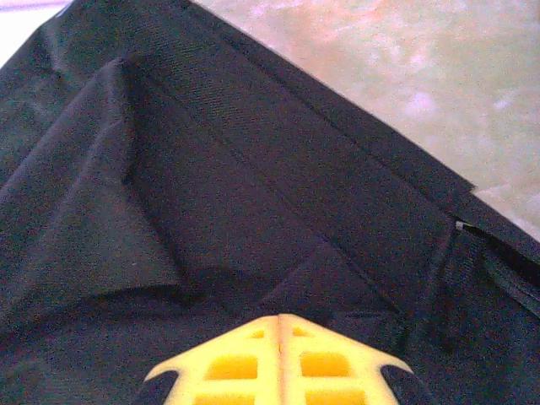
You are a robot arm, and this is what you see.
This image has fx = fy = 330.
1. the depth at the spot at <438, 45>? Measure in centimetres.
23.2 centimetres.
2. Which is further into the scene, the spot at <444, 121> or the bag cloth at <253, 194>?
The spot at <444, 121>.
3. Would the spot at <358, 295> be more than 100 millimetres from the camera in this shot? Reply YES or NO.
YES.
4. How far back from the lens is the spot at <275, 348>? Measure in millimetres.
72 millimetres.
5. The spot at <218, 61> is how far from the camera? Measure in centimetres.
18.9 centimetres.
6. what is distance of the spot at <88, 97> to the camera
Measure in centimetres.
19.2 centimetres.
